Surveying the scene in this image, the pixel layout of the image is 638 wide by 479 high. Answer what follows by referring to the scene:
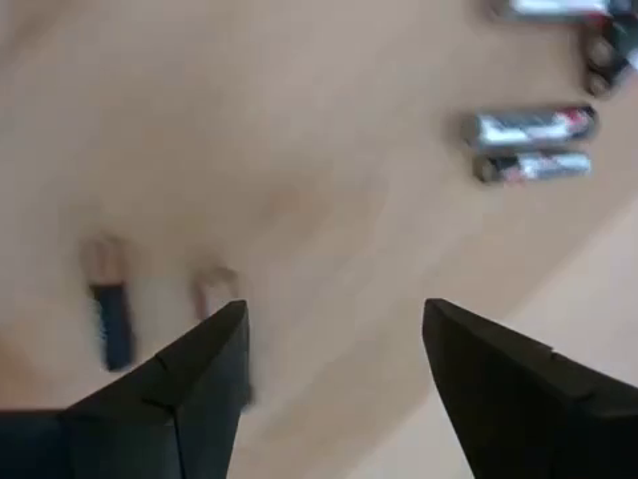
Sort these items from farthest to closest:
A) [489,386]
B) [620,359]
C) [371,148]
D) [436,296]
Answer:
[620,359], [436,296], [371,148], [489,386]

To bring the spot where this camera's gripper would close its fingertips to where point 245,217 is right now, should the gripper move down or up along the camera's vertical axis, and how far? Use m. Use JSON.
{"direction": "up", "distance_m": 0.026}

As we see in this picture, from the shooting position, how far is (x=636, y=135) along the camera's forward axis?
0.189m

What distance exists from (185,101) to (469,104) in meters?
0.100

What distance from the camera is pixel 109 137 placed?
0.121 meters

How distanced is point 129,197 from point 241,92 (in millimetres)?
47

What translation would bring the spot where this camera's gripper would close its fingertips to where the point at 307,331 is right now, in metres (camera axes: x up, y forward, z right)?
(-0.015, 0.049, -0.008)

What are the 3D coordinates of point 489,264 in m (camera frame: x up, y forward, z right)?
(-0.010, 0.180, 0.070)

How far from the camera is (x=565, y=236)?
0.190m

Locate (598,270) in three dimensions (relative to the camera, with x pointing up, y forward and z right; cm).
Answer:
(-1.4, 20.2, 12.7)

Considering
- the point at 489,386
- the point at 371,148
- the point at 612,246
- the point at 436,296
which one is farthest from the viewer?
the point at 612,246

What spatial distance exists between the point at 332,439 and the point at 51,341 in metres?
0.113

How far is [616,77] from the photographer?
6.56 inches

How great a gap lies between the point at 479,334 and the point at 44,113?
12.4 centimetres

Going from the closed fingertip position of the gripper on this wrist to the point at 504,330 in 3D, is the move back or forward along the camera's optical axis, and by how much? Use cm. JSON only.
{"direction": "back", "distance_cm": 2.2}

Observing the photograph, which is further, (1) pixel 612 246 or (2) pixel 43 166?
(1) pixel 612 246

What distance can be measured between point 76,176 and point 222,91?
50 mm

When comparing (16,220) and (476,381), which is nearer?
(476,381)

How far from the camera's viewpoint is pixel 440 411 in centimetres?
19.1

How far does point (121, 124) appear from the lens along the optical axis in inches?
4.79

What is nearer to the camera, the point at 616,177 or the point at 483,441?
the point at 483,441

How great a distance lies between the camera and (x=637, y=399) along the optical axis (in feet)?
0.202

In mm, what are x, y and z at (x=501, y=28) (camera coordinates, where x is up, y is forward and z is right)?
(75, 155, 65)

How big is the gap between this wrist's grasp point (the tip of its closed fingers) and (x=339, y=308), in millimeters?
52

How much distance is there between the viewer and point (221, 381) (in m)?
0.085

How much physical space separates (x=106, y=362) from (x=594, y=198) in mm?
204

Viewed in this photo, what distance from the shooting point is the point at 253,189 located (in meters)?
0.139
